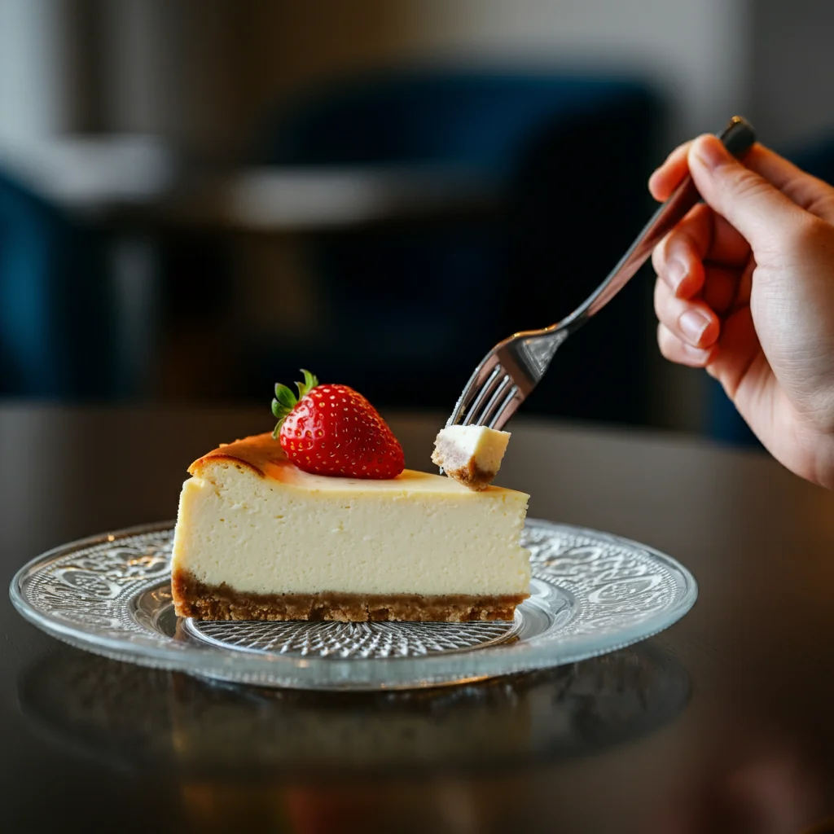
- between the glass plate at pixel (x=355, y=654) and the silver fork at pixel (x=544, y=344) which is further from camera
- The silver fork.
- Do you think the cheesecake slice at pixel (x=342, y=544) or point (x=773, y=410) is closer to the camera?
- The cheesecake slice at pixel (x=342, y=544).
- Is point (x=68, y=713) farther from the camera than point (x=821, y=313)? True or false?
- False.
